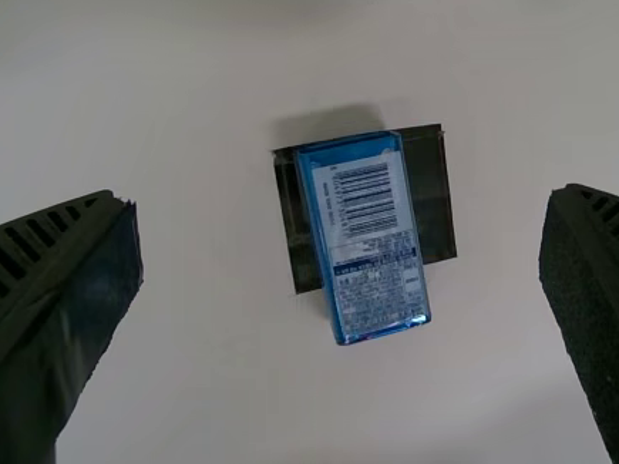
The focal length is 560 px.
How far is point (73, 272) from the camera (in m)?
0.088
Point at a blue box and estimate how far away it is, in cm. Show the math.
Location: (352, 177)
Edges: (346, 139), (384, 333)
Size in pixels = √((384 − 346)² + (333 − 139)²) = 198 px
Real size ≈ 7.6 cm
Depth = focal length × real size ÷ size in pixels = 560 × 7.6 ÷ 198 = 21.5 cm
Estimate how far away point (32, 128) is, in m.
0.197
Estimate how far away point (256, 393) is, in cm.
23.1
